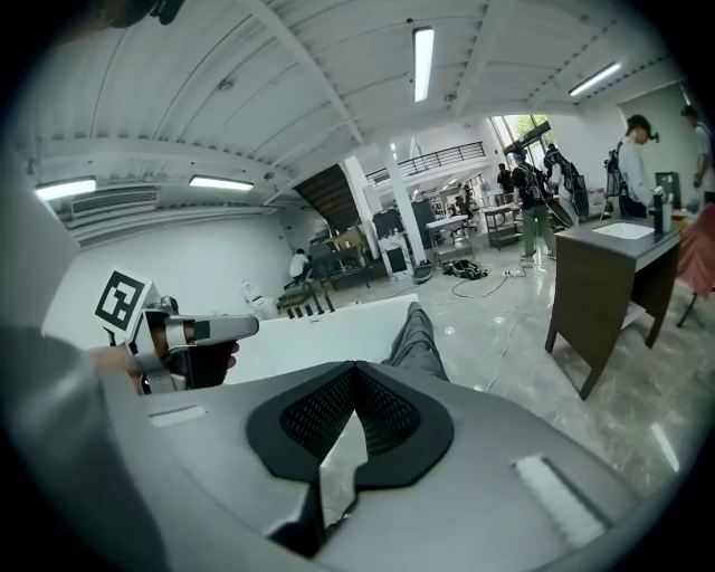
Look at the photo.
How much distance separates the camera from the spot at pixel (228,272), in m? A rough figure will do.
The spot at pixel (228,272) sits 3.1 m from the camera.
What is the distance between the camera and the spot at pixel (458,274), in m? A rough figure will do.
Along the camera's viewing axis, the spot at pixel (458,274) is 2.2 m out.
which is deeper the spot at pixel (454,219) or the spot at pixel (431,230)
Out of the spot at pixel (454,219) and the spot at pixel (431,230), the one further from the camera is the spot at pixel (431,230).
